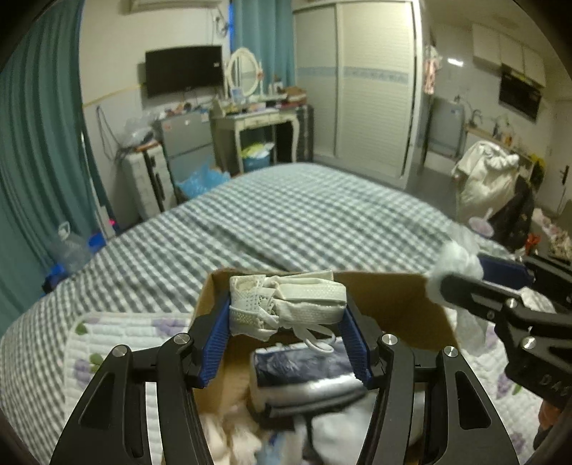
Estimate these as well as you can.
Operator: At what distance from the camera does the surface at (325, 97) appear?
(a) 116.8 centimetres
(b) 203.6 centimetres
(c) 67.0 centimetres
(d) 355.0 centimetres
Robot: (b)
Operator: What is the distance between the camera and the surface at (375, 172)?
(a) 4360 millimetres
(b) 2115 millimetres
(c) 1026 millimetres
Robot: (b)
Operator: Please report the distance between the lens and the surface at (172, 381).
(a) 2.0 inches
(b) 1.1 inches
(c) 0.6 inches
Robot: (a)
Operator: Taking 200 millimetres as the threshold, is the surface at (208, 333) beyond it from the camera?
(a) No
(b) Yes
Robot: (a)
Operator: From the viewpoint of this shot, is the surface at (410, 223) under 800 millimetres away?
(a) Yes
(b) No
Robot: (a)
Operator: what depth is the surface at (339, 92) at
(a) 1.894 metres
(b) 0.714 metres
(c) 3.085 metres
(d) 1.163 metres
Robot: (a)
